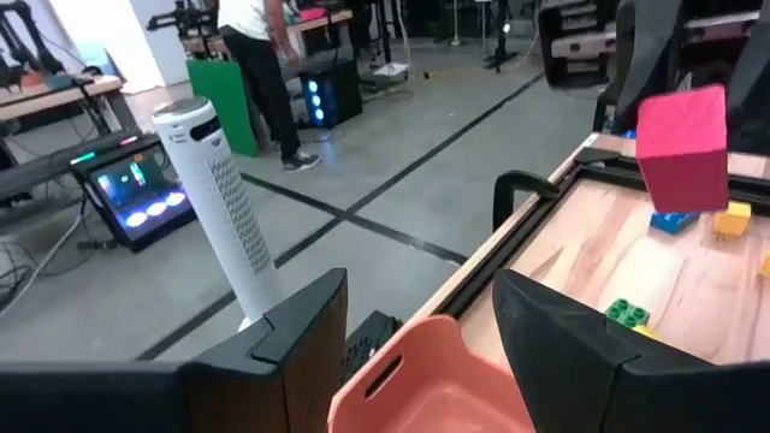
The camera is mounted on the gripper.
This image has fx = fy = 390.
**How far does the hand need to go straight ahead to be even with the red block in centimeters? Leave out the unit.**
6.9

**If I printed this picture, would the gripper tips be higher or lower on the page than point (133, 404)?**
higher

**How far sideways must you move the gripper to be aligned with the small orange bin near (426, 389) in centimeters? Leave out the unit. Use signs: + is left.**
-2.4

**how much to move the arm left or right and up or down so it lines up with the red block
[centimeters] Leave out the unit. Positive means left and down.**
(-11.2, -4.0)

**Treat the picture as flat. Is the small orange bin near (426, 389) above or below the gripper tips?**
below

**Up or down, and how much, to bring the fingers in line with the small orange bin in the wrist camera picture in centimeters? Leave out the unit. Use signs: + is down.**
21.4

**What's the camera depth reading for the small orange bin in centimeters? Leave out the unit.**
35.9

